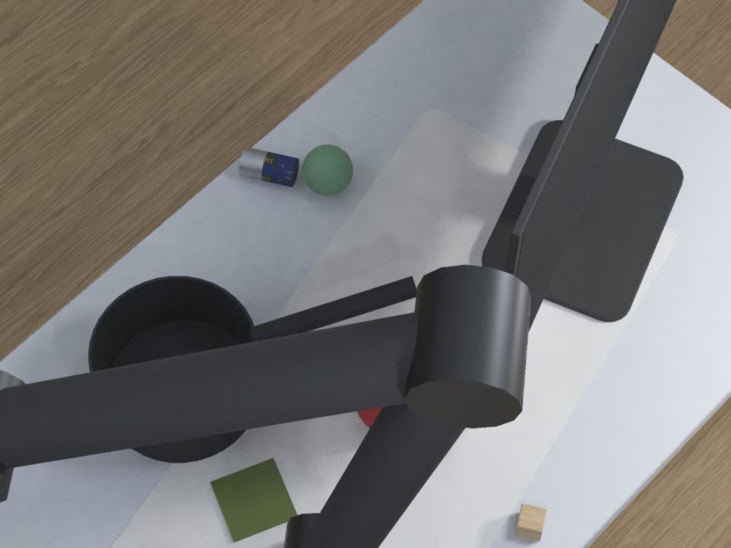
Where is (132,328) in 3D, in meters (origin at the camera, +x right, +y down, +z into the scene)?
(-0.245, 0.057, 1.802)

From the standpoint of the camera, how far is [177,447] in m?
1.718

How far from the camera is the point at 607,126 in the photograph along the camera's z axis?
1706 mm

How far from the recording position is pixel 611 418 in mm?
1782

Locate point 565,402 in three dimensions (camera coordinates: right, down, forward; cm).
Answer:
(20.9, 13.4, 179.0)

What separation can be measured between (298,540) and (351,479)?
9.16 inches

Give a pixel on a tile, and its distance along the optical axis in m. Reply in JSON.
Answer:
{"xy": [253, 499], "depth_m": 1.736}

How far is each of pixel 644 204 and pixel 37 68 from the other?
122.3cm

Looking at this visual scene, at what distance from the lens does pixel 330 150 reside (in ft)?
6.140

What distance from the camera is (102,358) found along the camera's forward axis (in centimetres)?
176.4

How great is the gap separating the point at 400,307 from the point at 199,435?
0.708 m

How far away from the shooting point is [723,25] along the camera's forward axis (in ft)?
9.154

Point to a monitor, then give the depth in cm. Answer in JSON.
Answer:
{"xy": [569, 176], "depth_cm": 155.0}

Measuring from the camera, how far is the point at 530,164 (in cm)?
191.5

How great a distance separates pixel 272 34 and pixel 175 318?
1.052 metres

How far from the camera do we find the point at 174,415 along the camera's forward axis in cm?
113.8

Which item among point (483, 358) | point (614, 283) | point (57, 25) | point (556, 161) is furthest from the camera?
point (57, 25)

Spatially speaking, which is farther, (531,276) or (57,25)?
(57,25)

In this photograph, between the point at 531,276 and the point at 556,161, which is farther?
the point at 531,276
